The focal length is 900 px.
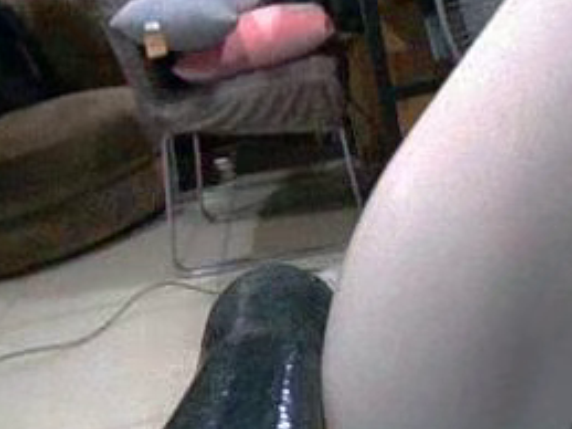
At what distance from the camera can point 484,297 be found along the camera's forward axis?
0.206 feet

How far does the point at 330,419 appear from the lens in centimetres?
7.3

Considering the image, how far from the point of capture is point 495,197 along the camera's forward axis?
63mm

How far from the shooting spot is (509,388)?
0.204 feet

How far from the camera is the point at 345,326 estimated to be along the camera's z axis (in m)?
0.073

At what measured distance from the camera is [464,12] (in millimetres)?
958

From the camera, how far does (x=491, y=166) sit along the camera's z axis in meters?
0.063

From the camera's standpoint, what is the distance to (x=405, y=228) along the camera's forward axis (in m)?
0.069

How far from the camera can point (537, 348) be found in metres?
0.063
